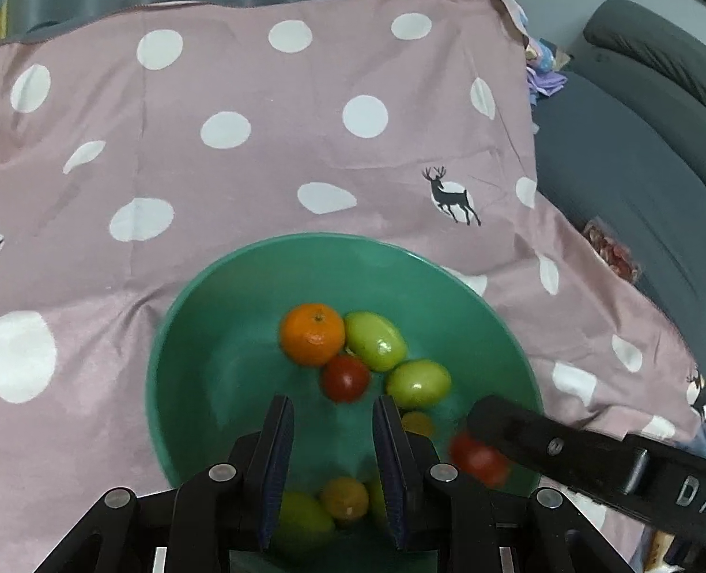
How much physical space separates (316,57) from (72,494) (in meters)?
0.577

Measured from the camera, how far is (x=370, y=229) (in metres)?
0.358

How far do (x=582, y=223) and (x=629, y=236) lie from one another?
90mm

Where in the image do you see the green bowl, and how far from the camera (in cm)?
(200, 324), 18.0 cm

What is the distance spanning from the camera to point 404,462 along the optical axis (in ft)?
0.265

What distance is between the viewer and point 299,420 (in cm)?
20.8

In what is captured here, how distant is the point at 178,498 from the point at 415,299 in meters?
0.205

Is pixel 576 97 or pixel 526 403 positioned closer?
pixel 526 403

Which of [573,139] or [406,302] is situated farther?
[573,139]

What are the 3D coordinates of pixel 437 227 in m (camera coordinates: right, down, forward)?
(0.105, -0.074, 0.430)

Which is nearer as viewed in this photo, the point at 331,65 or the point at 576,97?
the point at 331,65

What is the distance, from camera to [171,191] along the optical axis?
33.4 centimetres

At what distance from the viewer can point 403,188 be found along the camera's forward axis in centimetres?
46.7

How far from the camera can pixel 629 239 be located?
0.449m

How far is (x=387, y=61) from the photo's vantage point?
0.468 meters

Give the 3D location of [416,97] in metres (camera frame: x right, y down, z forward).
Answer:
(0.098, -0.286, 0.475)

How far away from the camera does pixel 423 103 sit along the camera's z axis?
0.476 metres

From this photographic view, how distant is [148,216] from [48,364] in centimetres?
17.7

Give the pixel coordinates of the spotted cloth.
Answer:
[223,94]
